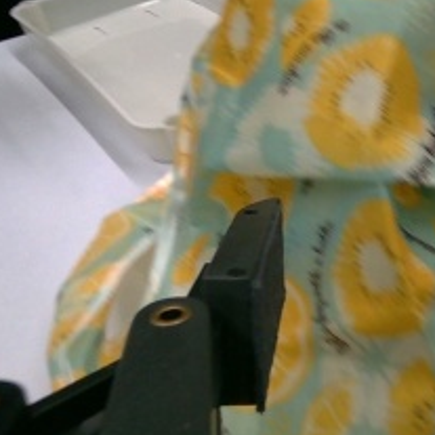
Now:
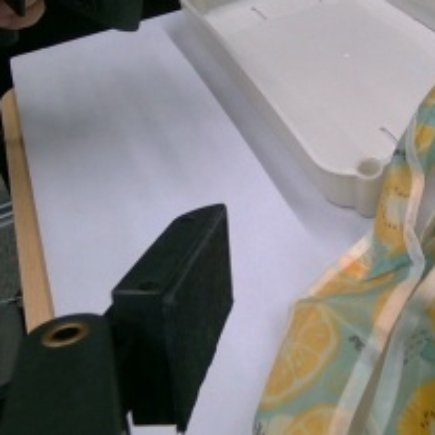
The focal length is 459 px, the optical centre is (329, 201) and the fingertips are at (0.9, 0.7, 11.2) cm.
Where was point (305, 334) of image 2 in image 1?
[106, 229]
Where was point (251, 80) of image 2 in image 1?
[84, 77]
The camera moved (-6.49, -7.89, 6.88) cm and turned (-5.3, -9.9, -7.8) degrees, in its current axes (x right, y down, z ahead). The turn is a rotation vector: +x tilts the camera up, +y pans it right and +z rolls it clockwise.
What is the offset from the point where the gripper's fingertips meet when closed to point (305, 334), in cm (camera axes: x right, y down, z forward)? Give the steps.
Same point in image 1: (106, 229)
Lens distortion: small
Without the rotation = (106, 229) rotated by (5.3, 9.9, 7.8) degrees = (198, 163)
Disparity in y = 163 - 334 = -171 px
Pixels from centre = 163 - 201 = -38 px
Depth = (focal length · move down - pixels from centre · move ahead) / disparity = (459 · (-7.89) - (-38) · 6.88) / (-171) = (-3621.51 - (-261.44)) / (-171) = -3360.07 / (-171) = 19.6 cm
Right of the camera = (x - centre x) · depth / focal length = (305 - 329) · 19.6 / 459 = -1.0 cm
Down from the camera = (y - centre y) · depth / focal length = (334 - 201) · 19.6 / 459 = 5.7 cm
Offset = (right, down, depth) - fingertips = (-1.0, 5.7, 19.6) - (0.9, 0.7, 11.2) = (-1.9, 5.0, 8.4) cm
Between the fingers? no
